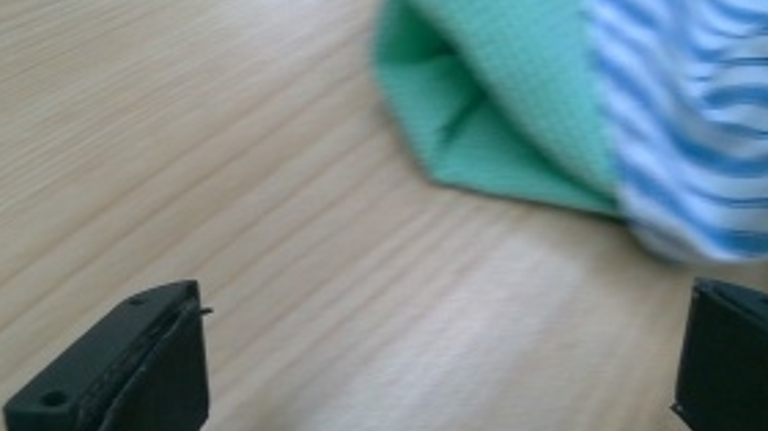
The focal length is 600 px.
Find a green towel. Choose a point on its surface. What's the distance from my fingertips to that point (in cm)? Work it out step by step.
Where the fingertips would meet: at (429, 317), depth: about 11.4 cm
Green towel: at (481, 45), depth: about 13.2 cm
Forward = object depth - fingertip depth = 13.2 - 11.4 = 1.8 cm
Right of the fingertips: about 1.3 cm
Down from the fingertips: about -5.9 cm
Total distance = sqrt(forward^2 + right^2 + down^2) = sqrt(1.8^2 + 1.3^2 + (-5.9)^2) = 6.3 cm
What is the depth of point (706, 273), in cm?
13.9
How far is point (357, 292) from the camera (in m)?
0.138
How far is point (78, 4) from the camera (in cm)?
18.6
